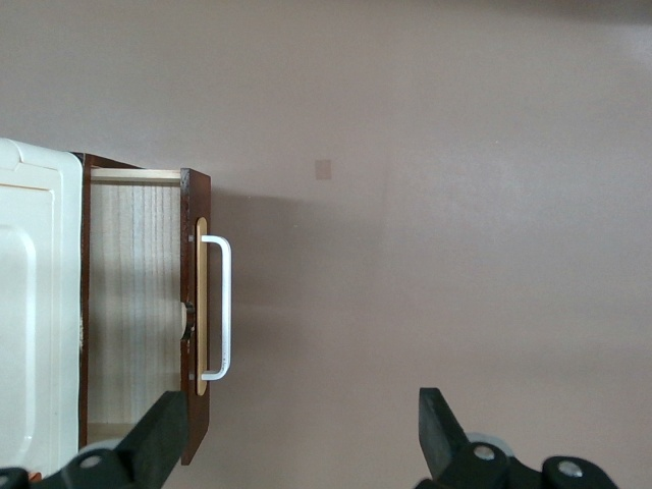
Which has the larger distance to the camera, the point at (19, 361) or the point at (430, 424)? Reply in plain English.
In terms of distance to the camera, between the point at (19, 361) and the point at (430, 424) the larger belongs to the point at (19, 361).
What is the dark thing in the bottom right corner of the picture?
It is a black gripper finger with round metal screws.
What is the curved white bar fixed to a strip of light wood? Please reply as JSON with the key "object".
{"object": "drawer handle"}
What's the z-distance of the white bar handle at (226, 309) from the camera? Roughly is fine. Reply in plain English.
The depth of the white bar handle at (226, 309) is 0.46 metres.
I want to know how far the point at (71, 181) is from the camera. Roughly is fine. Reply in plain English.
The scene depth at the point at (71, 181) is 0.38 metres.
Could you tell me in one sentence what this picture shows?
An open drawer with a dark wooden front and a white handle sticks out beside a white panel, against a plain beige surface, with dark gripper fingers at the bottom edge.
